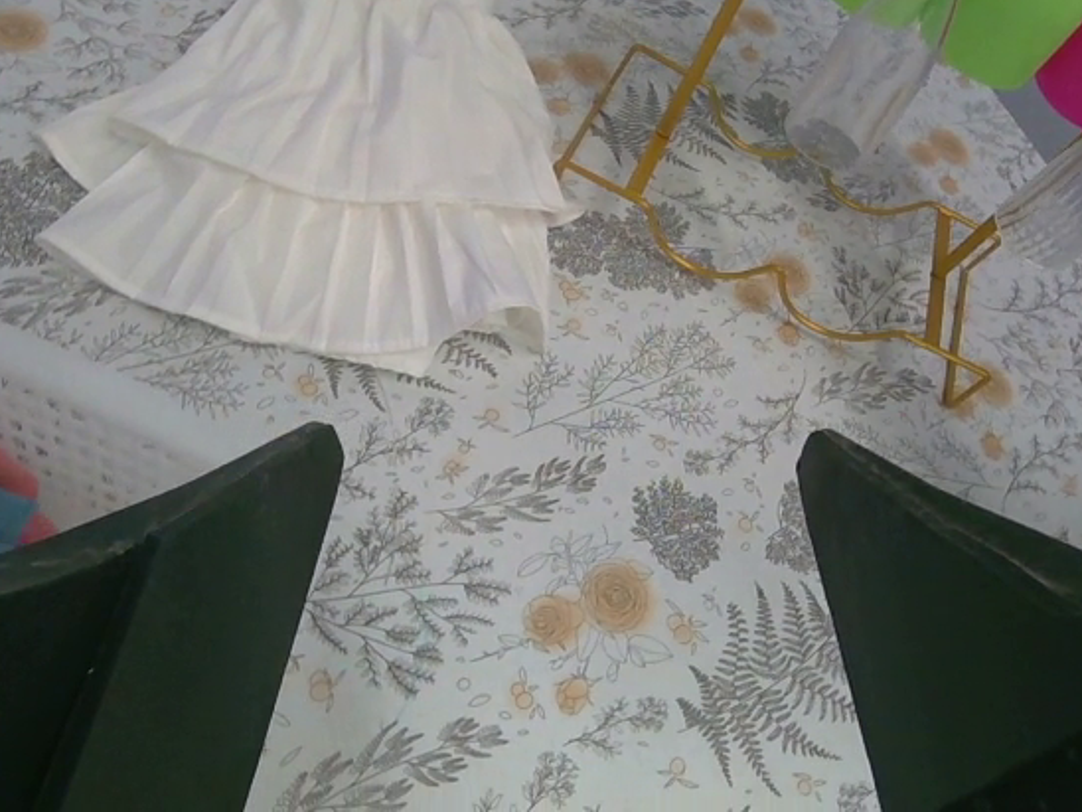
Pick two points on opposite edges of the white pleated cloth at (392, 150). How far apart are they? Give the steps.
Actual size ≈ 28.8 cm
Opposite edges: (115, 94), (558, 184)
Apparent size = sqrt((558 - 115)^2 + (184 - 94)^2) = 452 px
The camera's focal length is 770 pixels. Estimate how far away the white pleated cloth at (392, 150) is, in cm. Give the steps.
Distance = focal length * actual size / apparent size = 770 * 28.8 / 452 = 49.1 cm
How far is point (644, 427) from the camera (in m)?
0.488
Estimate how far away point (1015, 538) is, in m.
0.092
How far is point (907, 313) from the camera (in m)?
0.607
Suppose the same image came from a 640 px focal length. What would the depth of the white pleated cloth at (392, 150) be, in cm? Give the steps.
Distance = focal length * actual size / apparent size = 640 * 28.8 / 452 = 40.8 cm
